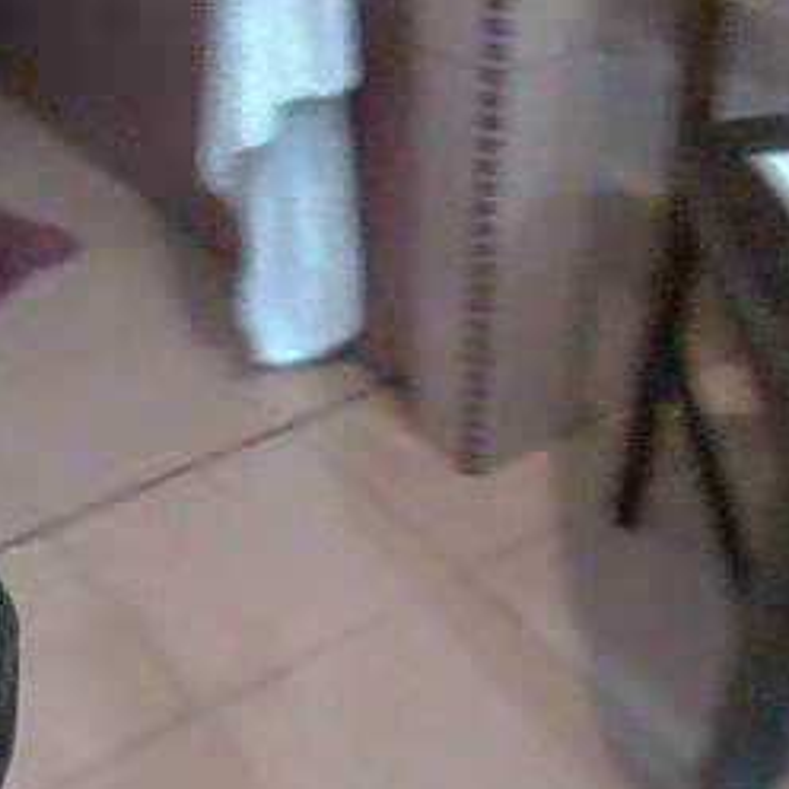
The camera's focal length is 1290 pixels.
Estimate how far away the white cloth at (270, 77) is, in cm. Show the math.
Physical span ≈ 13.5 cm
Opposite edges: (208, 77), (361, 77)
Span in pixels = 361 - 208 = 153 px
Distance = focal length * physical span / span in pixels = 1290 * 13.5 / 153 = 113.8 cm
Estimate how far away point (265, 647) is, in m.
1.075
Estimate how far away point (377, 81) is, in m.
1.102
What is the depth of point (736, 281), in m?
0.764
